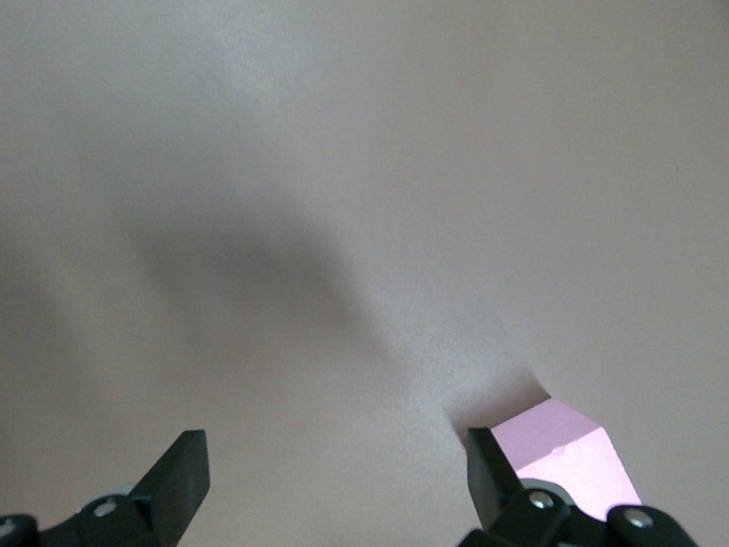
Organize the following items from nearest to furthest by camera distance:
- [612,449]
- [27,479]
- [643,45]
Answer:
1. [612,449]
2. [27,479]
3. [643,45]

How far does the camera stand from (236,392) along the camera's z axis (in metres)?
0.274

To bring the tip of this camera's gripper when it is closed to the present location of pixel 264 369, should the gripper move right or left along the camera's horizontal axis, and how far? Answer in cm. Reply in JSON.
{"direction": "left", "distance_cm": 5.3}

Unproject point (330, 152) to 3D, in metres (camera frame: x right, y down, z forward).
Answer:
(-0.023, -0.079, 0.281)

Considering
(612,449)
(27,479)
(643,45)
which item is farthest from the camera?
(643,45)

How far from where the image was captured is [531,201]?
289 millimetres

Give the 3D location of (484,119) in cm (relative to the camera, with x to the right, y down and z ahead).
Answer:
(7.7, -10.2, 28.8)

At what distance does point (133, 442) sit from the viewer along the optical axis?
0.269m

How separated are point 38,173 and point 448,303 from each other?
266 millimetres

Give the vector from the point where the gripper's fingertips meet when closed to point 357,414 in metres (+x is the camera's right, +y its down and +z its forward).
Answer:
(0.004, 0.028, 0.114)

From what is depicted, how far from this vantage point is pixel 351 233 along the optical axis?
0.921 ft

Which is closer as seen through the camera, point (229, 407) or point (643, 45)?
point (229, 407)

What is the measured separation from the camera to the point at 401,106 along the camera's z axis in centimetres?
28.5

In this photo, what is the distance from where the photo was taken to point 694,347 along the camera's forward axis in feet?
0.964

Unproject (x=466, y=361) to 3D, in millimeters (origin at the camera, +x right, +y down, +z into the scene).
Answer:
(64, 56, 284)

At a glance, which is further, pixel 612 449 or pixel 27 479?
pixel 27 479

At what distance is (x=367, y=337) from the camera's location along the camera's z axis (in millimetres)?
280

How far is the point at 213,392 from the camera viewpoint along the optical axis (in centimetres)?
27.3

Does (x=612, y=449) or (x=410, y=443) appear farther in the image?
(x=410, y=443)

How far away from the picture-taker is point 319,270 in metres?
0.279

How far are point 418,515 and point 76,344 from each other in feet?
0.781

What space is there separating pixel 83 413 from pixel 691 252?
0.406 m

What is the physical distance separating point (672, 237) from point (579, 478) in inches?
6.91

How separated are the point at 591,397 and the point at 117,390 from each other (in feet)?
0.991

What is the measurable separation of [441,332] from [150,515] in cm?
20.2

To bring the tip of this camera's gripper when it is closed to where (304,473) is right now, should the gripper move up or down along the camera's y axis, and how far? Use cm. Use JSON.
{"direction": "down", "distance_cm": 6.5}

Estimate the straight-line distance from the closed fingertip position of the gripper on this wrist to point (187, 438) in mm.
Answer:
53
